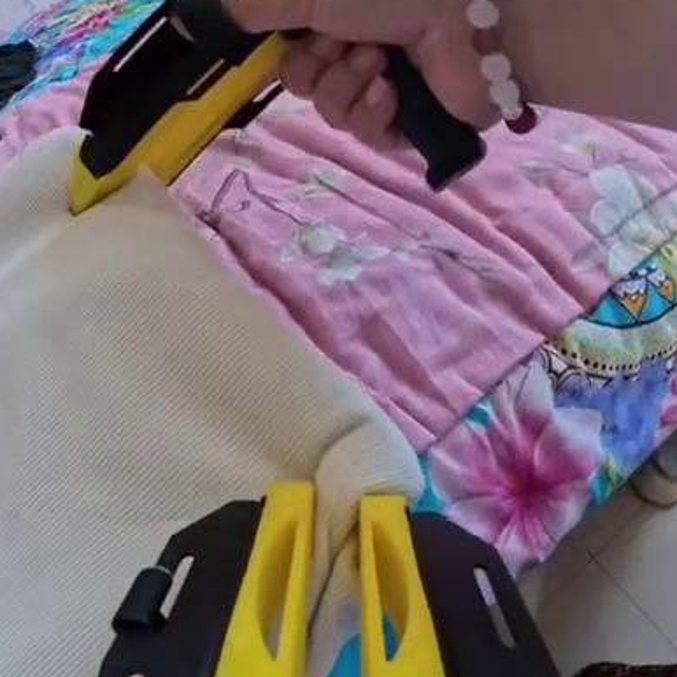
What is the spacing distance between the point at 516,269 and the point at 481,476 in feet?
0.45

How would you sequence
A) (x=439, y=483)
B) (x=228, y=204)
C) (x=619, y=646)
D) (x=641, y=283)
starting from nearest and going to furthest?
(x=439, y=483) < (x=641, y=283) < (x=228, y=204) < (x=619, y=646)

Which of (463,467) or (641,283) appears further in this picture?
(641,283)

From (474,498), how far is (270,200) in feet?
0.90

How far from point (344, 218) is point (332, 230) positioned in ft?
0.05

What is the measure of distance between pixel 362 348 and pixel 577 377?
140 mm

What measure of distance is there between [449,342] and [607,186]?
0.20 meters

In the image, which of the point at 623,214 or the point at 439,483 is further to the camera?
the point at 623,214

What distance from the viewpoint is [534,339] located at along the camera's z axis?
0.29 meters

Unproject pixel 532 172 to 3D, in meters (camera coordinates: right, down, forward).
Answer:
(0.144, -0.133, 0.362)

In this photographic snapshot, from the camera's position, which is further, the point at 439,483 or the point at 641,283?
the point at 641,283

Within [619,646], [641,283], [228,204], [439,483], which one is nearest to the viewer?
[439,483]

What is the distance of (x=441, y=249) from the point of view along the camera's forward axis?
329mm

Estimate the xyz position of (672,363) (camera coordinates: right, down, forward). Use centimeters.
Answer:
(25.6, 0.5, 33.5)

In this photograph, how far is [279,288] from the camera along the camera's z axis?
0.33 meters

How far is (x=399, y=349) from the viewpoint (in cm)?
29.2

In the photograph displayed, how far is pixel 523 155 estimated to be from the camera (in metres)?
0.38

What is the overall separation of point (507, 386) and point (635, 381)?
11.9 cm

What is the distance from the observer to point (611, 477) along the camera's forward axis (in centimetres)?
30.7

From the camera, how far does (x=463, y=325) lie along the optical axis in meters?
0.30

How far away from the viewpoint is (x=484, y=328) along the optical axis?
295mm

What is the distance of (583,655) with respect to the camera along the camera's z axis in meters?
0.66

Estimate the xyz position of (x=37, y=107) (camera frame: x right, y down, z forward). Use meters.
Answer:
(-0.473, -0.405, 0.700)
